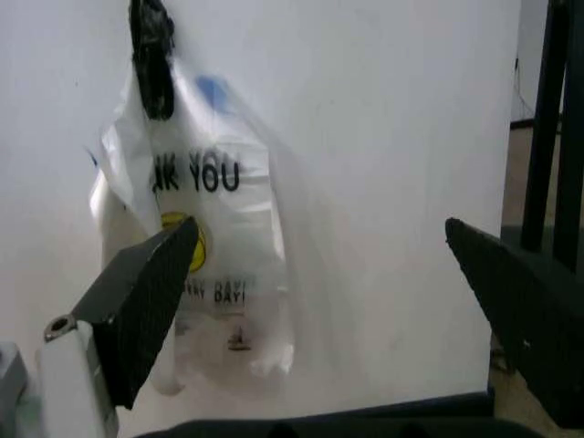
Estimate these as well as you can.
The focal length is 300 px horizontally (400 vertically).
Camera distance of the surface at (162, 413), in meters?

0.572

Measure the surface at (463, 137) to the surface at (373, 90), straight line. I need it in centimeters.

14.6

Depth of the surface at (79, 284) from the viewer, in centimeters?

50.4

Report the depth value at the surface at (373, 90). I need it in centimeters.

42.2

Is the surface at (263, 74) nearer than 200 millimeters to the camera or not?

Nope

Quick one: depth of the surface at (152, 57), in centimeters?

38.6

